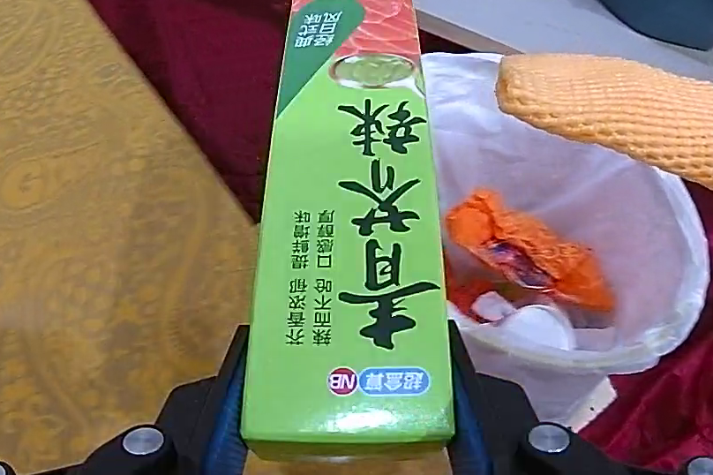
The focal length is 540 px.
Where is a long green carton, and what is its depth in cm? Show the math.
Position in the image: (350, 196)
Endpoints: (263, 215), (437, 209)
Apparent size = sqrt((437 - 263)^2 + (215 - 209)^2) = 174 px
Real size ≈ 3.7 cm
Depth = focal length * real size / apparent size = 540 * 3.7 / 174 = 11.5 cm
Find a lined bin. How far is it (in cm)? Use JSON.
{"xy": [668, 240], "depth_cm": 33.9}
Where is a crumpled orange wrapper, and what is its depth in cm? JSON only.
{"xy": [527, 258], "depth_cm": 42.2}
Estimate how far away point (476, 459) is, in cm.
7.3
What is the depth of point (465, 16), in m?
0.44
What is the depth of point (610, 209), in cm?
41.0
